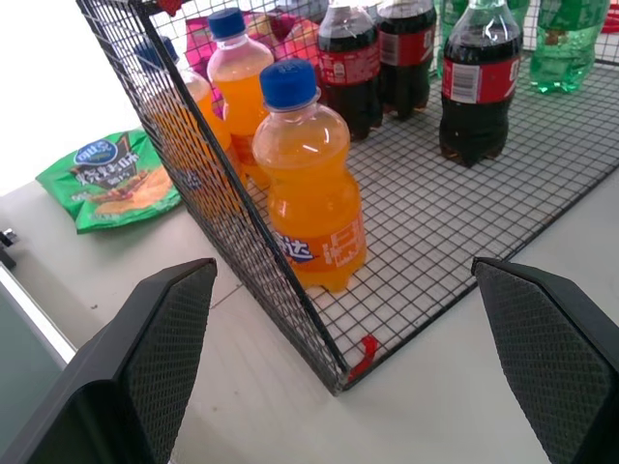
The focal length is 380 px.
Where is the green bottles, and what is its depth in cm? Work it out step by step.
Pixel: (561, 39)
Endpoints: (537, 40), (595, 49)
Apparent size = sqrt((595 - 537)**2 + (49 - 40)**2) = 59 px
Real size ~ 5.9 cm
Distance = focal length * real size / apparent size = 380 * 5.9 / 59 = 38.0 cm
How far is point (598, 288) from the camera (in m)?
0.248
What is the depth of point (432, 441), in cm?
20.3
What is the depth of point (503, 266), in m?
0.094
